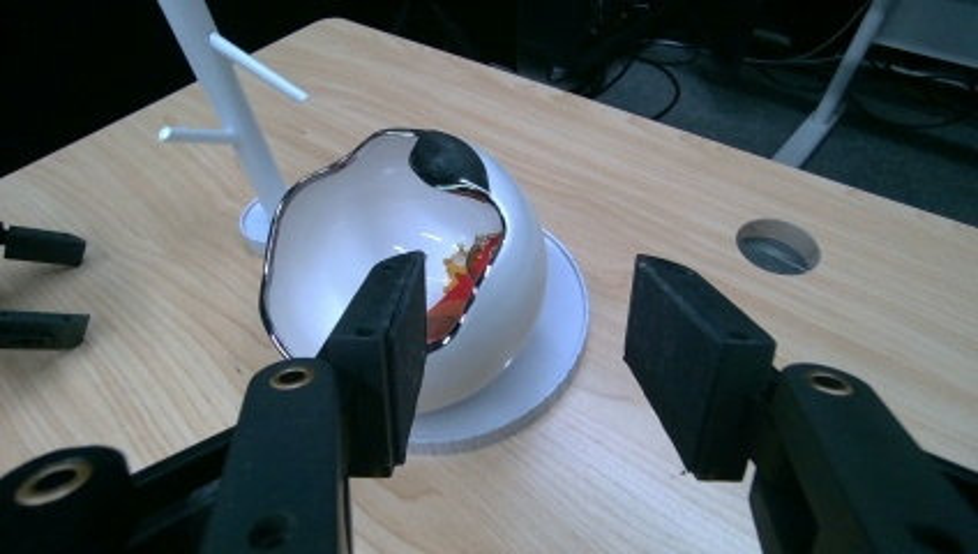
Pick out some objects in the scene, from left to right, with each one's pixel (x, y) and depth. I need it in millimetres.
- white round bowl: [441, 197], 265 mm
- white mug tree: [517, 347], 217 mm
- white round plate: [538, 375], 256 mm

